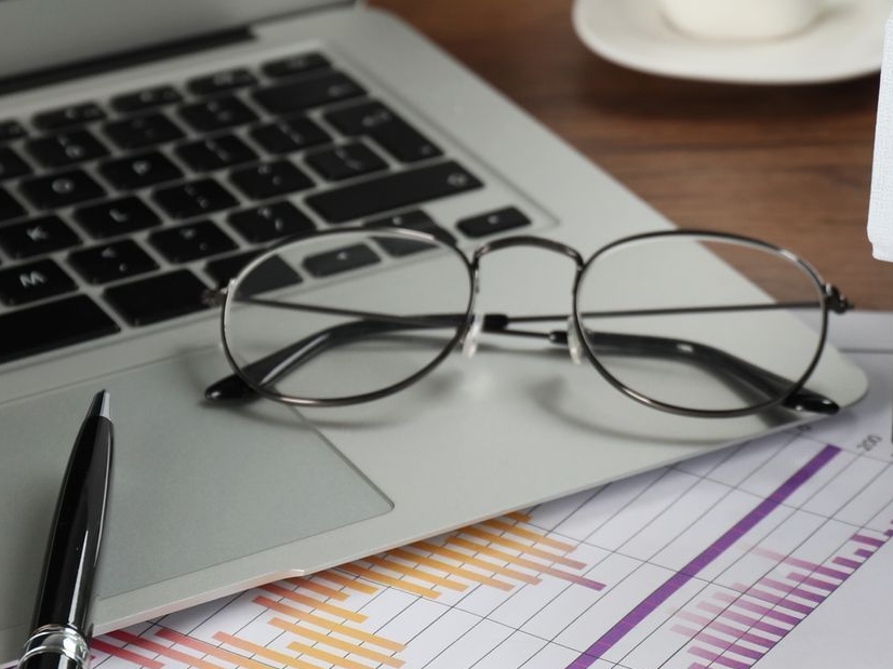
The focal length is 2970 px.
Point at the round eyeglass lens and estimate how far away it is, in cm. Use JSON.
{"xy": [701, 322], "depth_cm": 72.2}
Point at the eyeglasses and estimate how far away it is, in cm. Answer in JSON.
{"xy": [610, 318], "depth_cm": 71.7}
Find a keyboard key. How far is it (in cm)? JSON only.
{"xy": [391, 191], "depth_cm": 76.7}
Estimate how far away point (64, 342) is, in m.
0.71
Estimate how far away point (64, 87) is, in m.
0.80
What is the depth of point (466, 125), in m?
0.80
